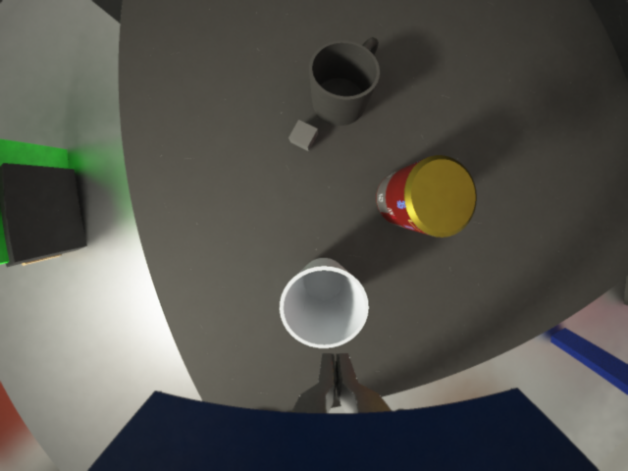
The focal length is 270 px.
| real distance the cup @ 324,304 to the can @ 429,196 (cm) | 18 |
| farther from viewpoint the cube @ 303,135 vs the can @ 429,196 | cube |
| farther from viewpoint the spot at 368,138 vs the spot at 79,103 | spot at 79,103 |
